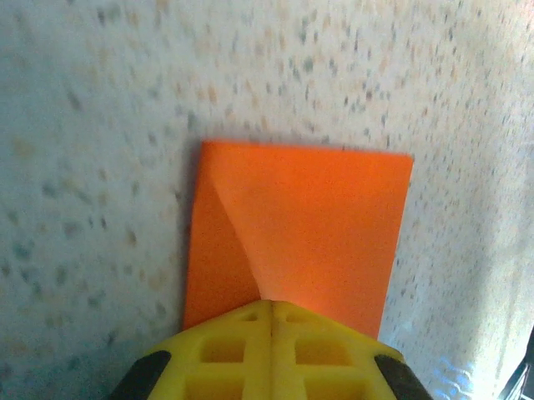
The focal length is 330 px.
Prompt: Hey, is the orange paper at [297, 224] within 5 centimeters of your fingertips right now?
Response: Yes

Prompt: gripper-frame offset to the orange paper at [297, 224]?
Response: Right by 0.7 centimeters; up by 2.4 centimeters; forward by 1.3 centimeters

